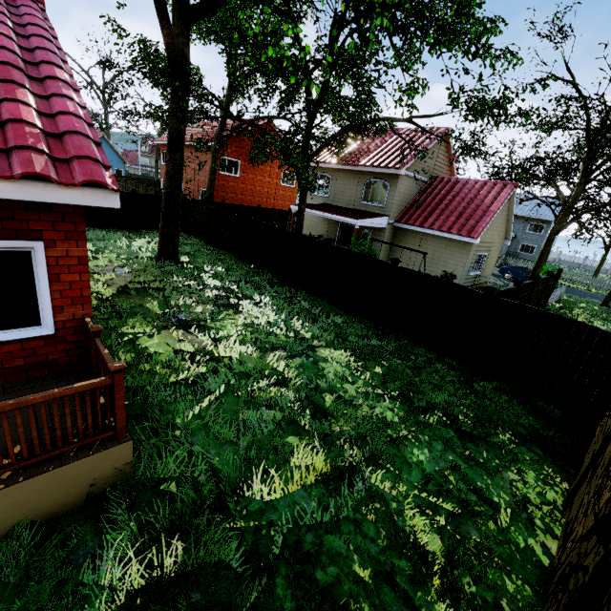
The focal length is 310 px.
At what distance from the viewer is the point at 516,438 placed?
6.50 m

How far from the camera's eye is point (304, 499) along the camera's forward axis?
4371mm

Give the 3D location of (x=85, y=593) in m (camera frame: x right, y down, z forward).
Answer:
(-2.19, 2.87, 3.05)

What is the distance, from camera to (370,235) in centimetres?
2066

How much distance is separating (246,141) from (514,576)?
31.4 metres

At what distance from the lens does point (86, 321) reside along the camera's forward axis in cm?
467

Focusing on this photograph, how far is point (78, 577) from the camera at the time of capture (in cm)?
318

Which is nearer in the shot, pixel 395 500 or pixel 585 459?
pixel 395 500

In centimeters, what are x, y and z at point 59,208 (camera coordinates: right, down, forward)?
(-336, -133, 418)

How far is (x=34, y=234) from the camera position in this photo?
4.10 metres

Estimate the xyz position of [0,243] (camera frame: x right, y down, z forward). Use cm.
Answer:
(-389, -78, 389)

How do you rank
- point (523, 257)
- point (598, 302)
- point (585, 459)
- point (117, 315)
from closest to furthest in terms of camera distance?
point (585, 459) < point (117, 315) < point (598, 302) < point (523, 257)

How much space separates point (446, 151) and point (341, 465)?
23.0 metres

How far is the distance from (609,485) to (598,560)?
4.83 ft

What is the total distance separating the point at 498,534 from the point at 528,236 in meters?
51.4

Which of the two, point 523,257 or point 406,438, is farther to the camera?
point 523,257

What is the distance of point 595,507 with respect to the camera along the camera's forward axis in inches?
144

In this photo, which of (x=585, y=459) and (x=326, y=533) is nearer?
(x=326, y=533)

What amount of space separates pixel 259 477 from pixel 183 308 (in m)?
6.82

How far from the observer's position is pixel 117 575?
3.16 meters

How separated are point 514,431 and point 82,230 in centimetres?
893

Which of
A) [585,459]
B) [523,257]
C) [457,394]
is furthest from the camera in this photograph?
[523,257]

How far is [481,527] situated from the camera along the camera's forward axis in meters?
4.39
